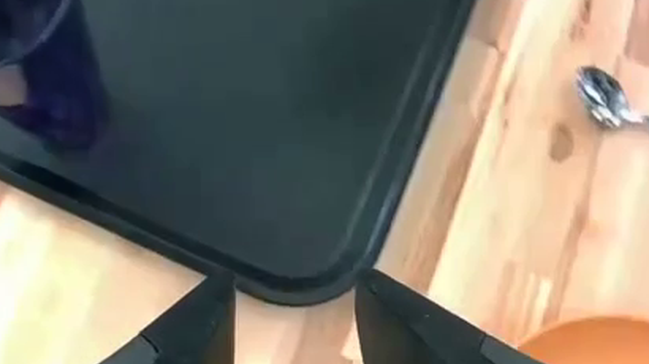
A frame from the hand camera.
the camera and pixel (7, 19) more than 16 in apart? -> No.
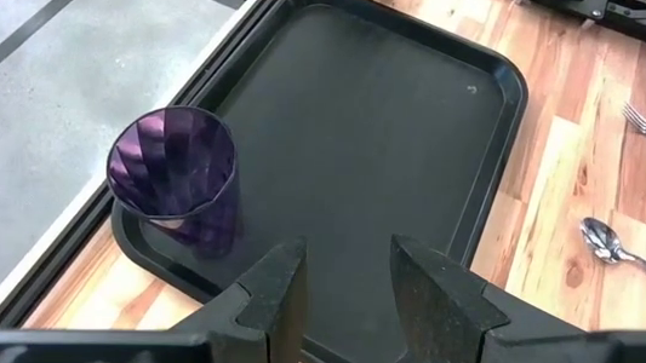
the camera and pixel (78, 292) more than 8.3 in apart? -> Yes.
